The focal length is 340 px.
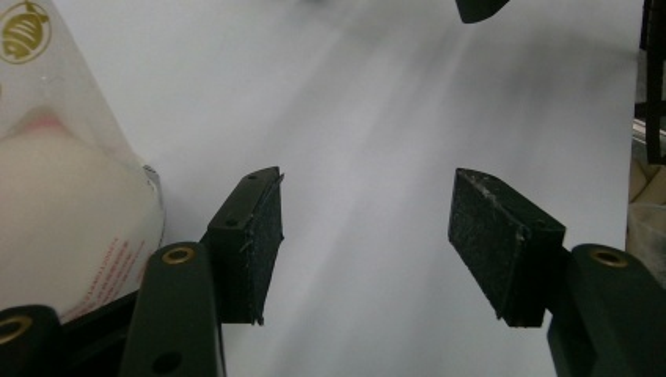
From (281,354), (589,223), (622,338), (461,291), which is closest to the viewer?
(622,338)

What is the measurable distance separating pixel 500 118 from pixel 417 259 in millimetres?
128

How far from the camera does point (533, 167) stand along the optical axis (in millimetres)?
231

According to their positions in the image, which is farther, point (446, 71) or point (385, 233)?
point (446, 71)

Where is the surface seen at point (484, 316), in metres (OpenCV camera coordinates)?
(0.083, 0.070, 0.184)

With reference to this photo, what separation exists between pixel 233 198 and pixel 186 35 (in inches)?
8.14

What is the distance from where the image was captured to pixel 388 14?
27.7 centimetres

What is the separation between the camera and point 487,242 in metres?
0.085

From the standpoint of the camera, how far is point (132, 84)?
0.219m

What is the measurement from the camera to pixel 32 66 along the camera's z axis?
87 mm

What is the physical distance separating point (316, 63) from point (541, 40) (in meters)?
0.197

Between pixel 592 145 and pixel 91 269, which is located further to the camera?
pixel 592 145

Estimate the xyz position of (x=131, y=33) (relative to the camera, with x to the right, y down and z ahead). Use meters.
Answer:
(-0.140, -0.108, 0.236)

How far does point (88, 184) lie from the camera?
10.6 cm

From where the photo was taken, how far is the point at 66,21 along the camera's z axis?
234 millimetres

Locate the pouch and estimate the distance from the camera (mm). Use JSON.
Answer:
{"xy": [54, 212], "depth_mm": 96}

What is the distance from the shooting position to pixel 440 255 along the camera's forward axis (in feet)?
0.642
